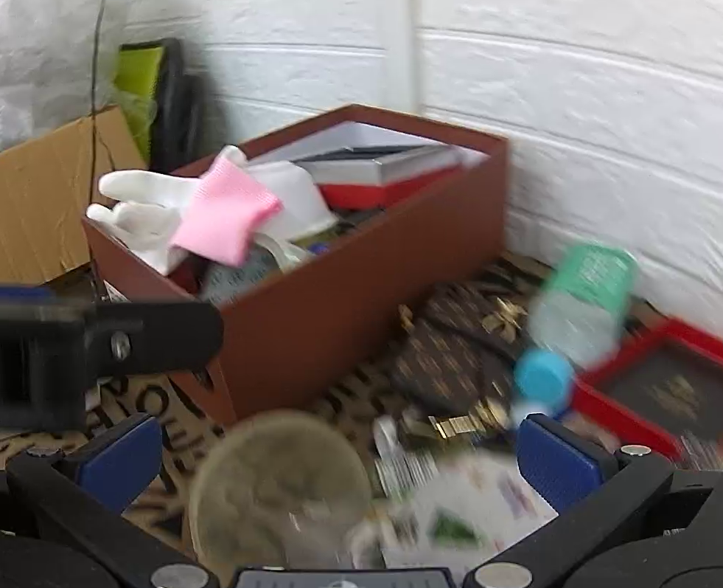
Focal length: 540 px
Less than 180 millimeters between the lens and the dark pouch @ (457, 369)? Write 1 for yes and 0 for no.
0

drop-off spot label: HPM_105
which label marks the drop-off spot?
HPM_105

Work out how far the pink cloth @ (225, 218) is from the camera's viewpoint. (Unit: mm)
339 millimeters

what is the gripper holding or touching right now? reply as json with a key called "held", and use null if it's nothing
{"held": null}

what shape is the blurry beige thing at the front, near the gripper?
round, like a disc

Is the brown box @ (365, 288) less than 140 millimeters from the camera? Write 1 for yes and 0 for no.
0

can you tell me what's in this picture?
a robot gripper is over a cluttered patterned surface with an open box holding gloves and other things, plus a bottle, a small dark pouch and a red-edged tray, next to a white brick-textured wall.

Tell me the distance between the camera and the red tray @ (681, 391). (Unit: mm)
311 millimeters

